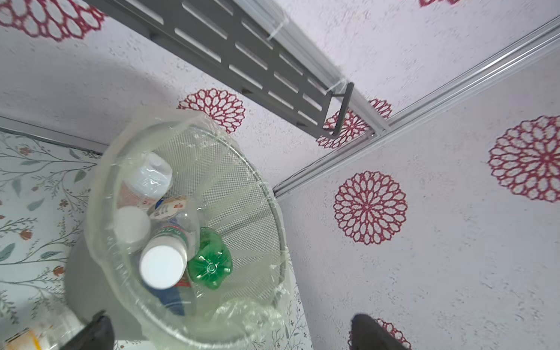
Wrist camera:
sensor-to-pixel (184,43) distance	11.8in
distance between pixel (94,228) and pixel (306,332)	29.0in
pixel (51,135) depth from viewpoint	17.0in
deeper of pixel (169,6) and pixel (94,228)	pixel (169,6)
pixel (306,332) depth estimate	30.2in
